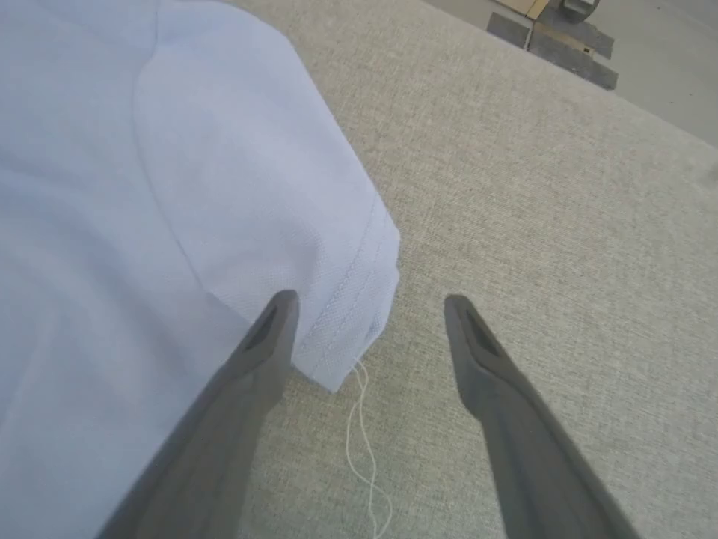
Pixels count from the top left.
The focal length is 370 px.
depth from camera for the surface at (x=710, y=188)
Use centimeters. Number only. -> 19.4
Identify the one closer to the camera: the surface at (x=559, y=77) or the surface at (x=161, y=344). -> surface at (x=161, y=344)
Can you tell me which is farther away, the surface at (x=437, y=342) or the surface at (x=497, y=146)? -> surface at (x=497, y=146)
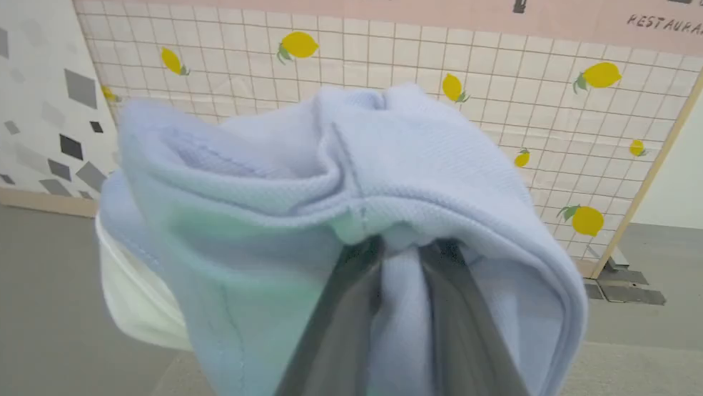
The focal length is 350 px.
depth from camera for the surface at (x=160, y=66)
Use centimeters. Number only. -> 76.7
Identify the one closer to the camera: the surface at (x=661, y=211) or the surface at (x=86, y=357). -> surface at (x=86, y=357)
Can you tell me which is farther away, the surface at (x=596, y=8) or the surface at (x=162, y=12)? -> surface at (x=162, y=12)
